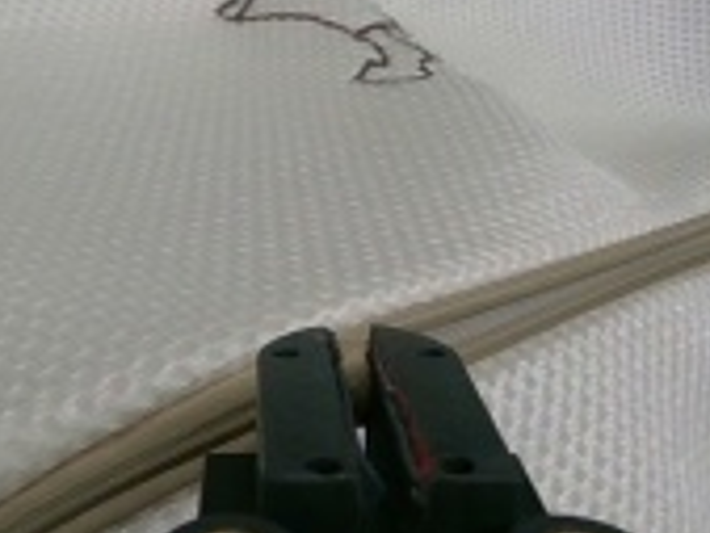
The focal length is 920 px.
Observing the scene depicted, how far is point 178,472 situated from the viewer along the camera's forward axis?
134 millimetres

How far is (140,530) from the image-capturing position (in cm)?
12.6

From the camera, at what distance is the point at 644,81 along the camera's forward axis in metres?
0.33

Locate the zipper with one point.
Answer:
(544, 295)

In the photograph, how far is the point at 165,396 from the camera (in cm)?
14.2

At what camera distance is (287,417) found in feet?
0.29

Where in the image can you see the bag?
(2,211)

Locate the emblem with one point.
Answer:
(325, 23)
